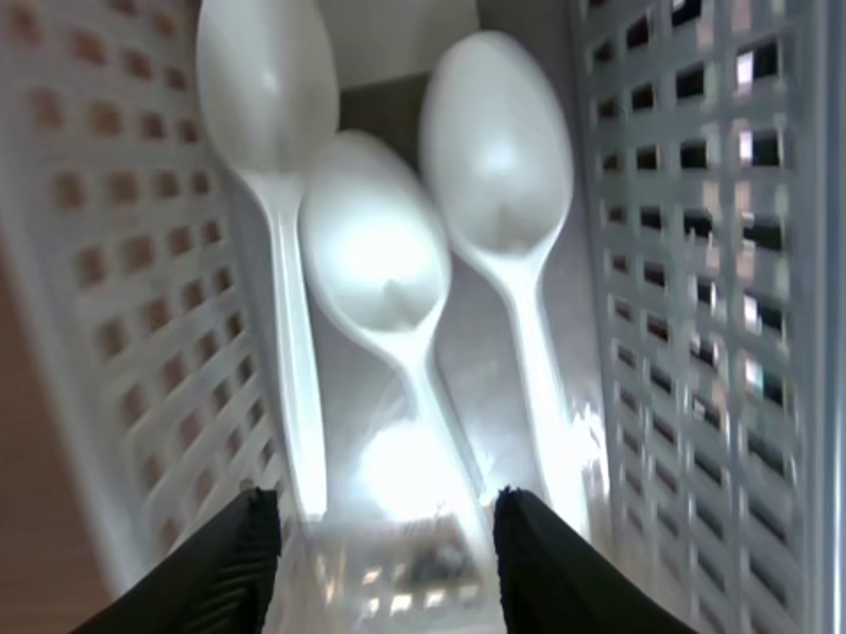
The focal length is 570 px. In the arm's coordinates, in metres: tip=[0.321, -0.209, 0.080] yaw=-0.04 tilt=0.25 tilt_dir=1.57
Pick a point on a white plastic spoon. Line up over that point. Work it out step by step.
White plastic spoon: pixel (372, 240)
Where the gripper would land: (380, 367)
Error right in the picture ~ -0.003 m
Error up in the picture ~ 0.041 m
Picture right, in the arm's axes = (cos(yaw), sin(yaw)) = (cos(-0.04), sin(-0.04)) = (0.999, -0.040)
Picture up, in the arm's axes = (-sin(yaw), cos(yaw)) = (0.040, 0.999)
Move = error right * picture right + error up * picture up = -0.003 * (0.999, -0.040) + 0.041 * (0.040, 0.999) = (-0.001, 0.041) m
Goal = tip + move = (0.321, -0.209) + (-0.001, 0.041) = (0.320, -0.168) m
Distance to move = sqrt((-0.001)**2 + 0.041**2) = 0.041 m
Lined up before moving (within 0.02 m)? 0.041 >= 0.02, so no
